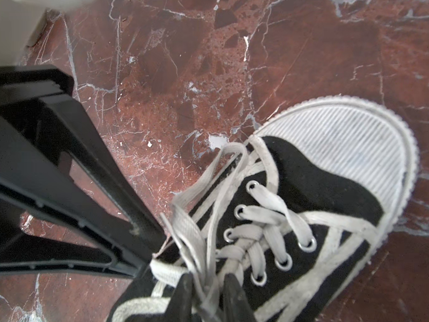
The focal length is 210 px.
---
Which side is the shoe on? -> Right.
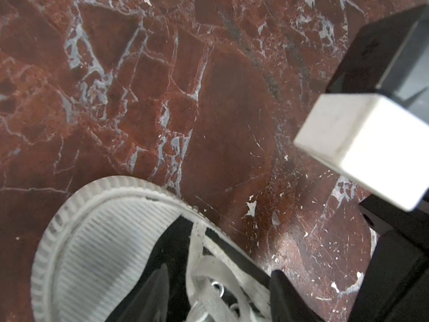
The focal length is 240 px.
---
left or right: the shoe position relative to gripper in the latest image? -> Left.
